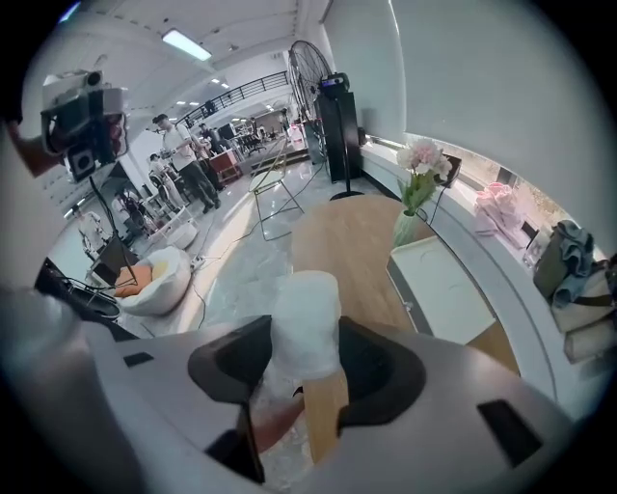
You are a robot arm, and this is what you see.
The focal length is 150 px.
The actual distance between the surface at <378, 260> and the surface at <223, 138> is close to 5.18 metres.
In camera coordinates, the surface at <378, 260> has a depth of 0.41 metres.
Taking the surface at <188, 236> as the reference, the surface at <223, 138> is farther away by 1.76 metres.
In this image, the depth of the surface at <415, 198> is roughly 0.28 metres.
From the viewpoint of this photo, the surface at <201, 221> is 2.19 metres away.
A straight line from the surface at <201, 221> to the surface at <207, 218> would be 0.13 metres long.
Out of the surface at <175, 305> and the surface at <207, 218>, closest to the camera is the surface at <175, 305>.
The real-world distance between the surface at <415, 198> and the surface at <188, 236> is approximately 2.31 metres.
